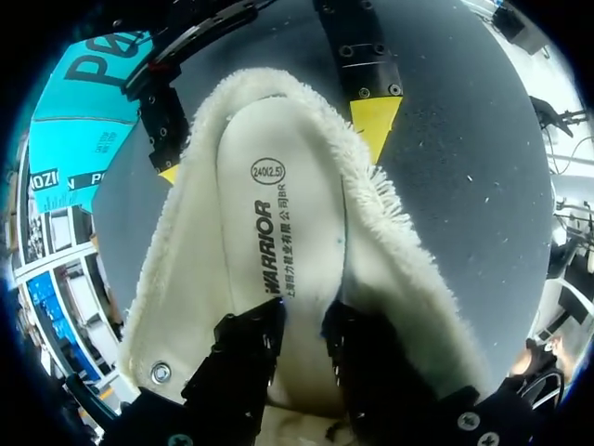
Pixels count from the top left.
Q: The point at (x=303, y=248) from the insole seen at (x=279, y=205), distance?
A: 2.2 centimeters
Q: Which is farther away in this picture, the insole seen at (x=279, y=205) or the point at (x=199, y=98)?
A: The point at (x=199, y=98)
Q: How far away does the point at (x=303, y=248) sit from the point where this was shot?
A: 9.0 centimeters
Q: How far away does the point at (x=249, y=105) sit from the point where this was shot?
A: 7.5 centimeters
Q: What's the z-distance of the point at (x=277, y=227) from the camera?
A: 8.9 centimeters
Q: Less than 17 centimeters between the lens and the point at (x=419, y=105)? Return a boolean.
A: True
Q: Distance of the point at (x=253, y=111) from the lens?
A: 7.6 centimeters
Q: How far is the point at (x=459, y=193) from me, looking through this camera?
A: 8.2 centimeters
